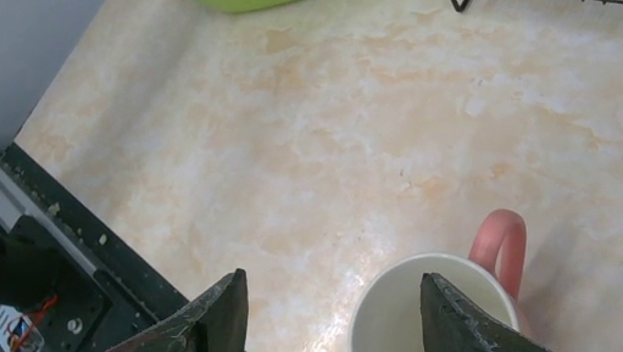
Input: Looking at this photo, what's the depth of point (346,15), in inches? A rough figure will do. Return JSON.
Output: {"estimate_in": 19}
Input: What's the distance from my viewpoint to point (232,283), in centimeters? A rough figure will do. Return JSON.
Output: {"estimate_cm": 13}
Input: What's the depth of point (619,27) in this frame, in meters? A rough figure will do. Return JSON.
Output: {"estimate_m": 0.35}
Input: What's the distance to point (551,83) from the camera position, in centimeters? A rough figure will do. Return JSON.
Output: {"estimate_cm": 36}
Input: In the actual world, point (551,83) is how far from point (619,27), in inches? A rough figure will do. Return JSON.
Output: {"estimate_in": 2}
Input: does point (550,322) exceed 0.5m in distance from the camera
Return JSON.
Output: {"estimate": false}
